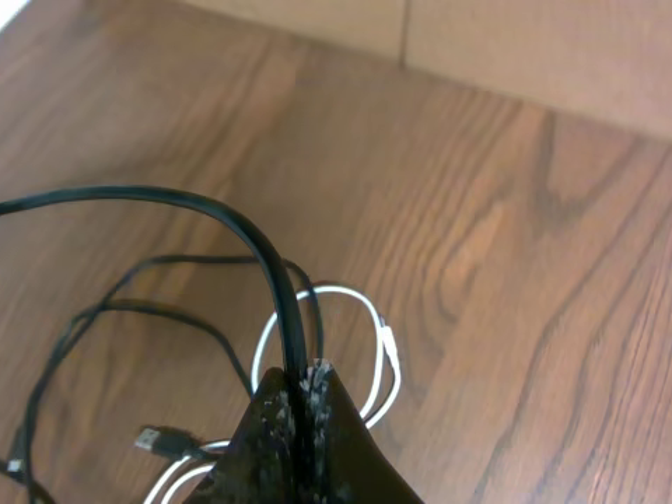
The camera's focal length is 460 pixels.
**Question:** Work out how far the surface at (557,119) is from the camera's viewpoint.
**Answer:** About 35.6 cm.

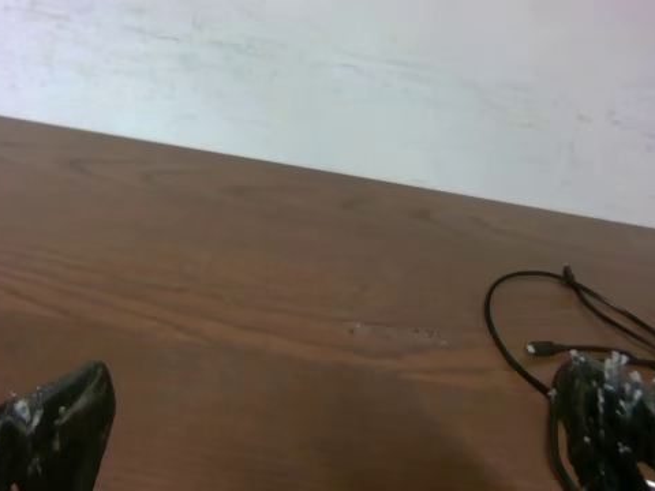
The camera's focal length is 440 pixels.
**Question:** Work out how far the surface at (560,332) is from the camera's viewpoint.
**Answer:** About 38.9 cm.

